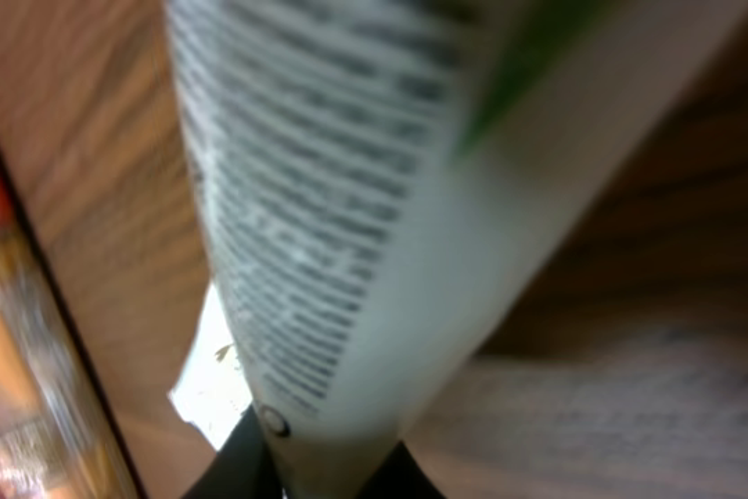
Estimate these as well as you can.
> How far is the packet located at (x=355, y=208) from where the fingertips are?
5.4 centimeters
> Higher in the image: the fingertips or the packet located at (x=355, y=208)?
the packet located at (x=355, y=208)
